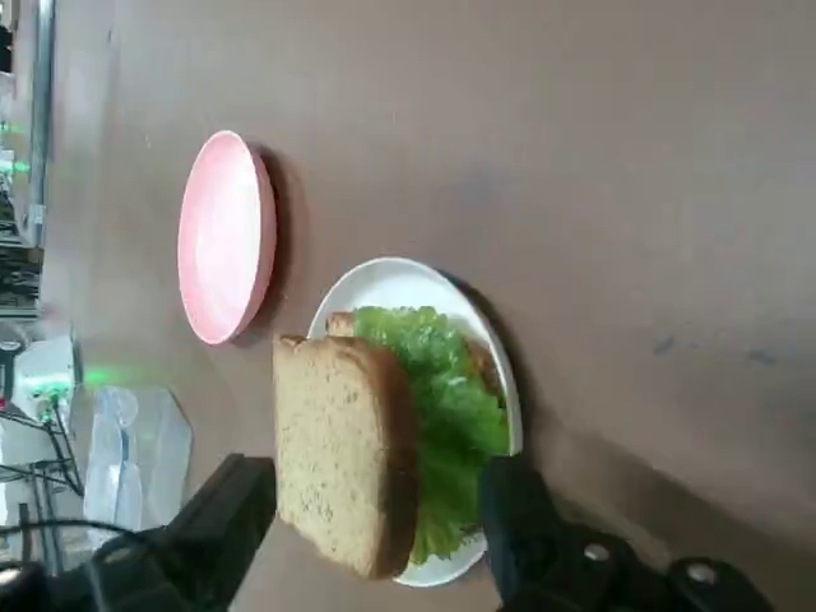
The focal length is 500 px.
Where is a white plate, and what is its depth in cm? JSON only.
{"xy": [386, 281], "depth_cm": 30.2}
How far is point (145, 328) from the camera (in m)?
0.730
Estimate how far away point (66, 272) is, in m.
1.298
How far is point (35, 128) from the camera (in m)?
2.007
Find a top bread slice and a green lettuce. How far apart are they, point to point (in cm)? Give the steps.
Top bread slice: pixel (347, 434), depth ≈ 22.3 cm
Green lettuce: pixel (463, 420), depth ≈ 22.3 cm
Gap across the image ≈ 5.3 cm
Depth gap = 22.3 − 22.3 = 0.0 cm
Total distance = √(gap across the image² + depth gap²) = √(5.3² + 0.0²) = 5.3 cm
